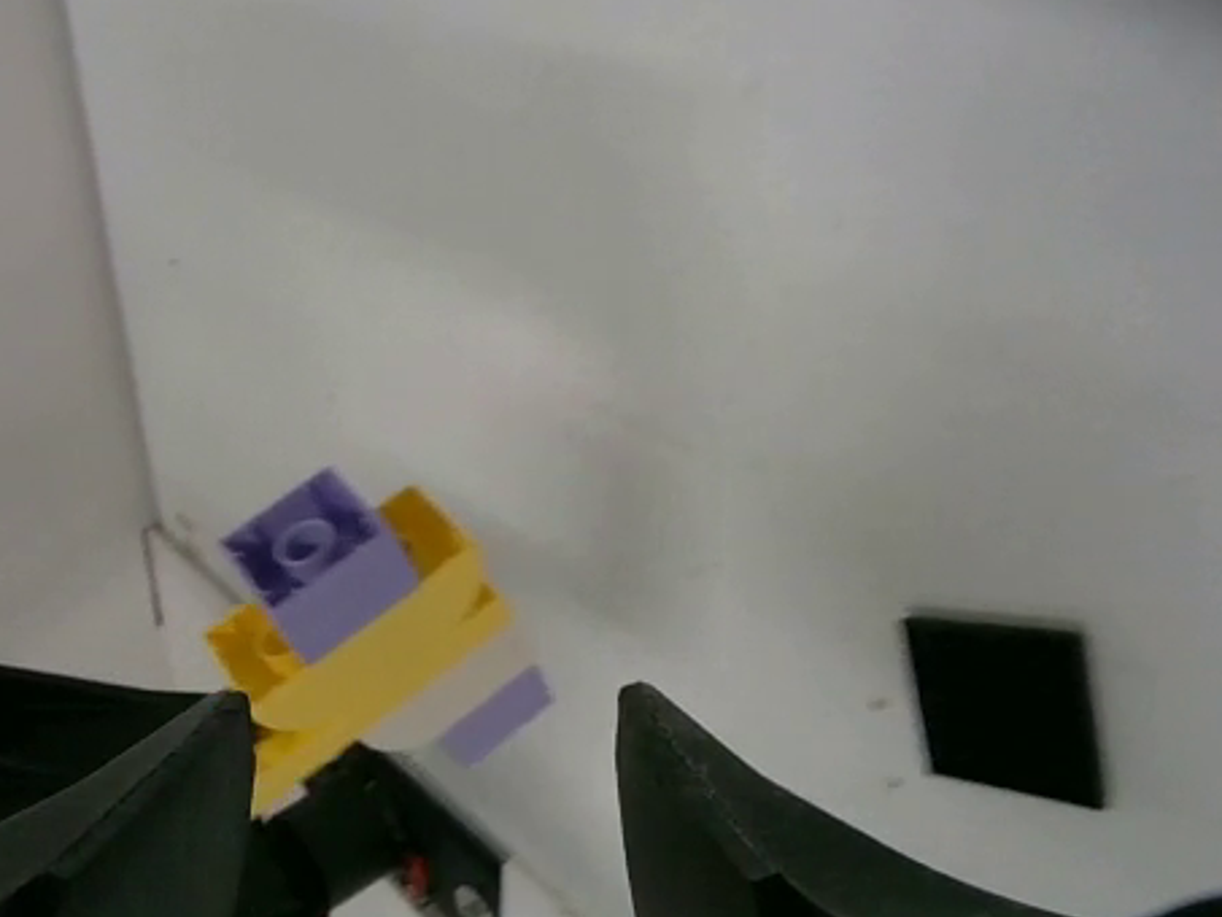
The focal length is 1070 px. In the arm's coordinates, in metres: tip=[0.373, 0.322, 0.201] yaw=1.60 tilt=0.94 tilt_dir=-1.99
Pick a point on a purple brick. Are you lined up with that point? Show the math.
Purple brick: at (319, 559)
Spot straight below the gripper: (1033, 415)
Error right in the image ≈ -0.080 m
Error up in the image ≈ -0.020 m
Image right, in the arm's axes = (cos(yaw), sin(yaw)) = (cos(1.60), sin(1.60)) = (-0.029, 1.000)
Image up, in the arm's axes = (-sin(yaw), cos(yaw)) = (-1.000, -0.029)
Move = error right × image right + error up × image up = -0.080 × (-0.029, 1.000) + (-0.020) × (-1.000, -0.029) = (0.022, -0.079) m
Target = tip + move = (0.373, 0.322) + (0.022, -0.079) = (0.395, 0.243) m
Length of the move = √(0.022² + (-0.079)²) = 0.082 m
Lined up (within 0.02 m)? 0.082 ≥ 0.02, so no
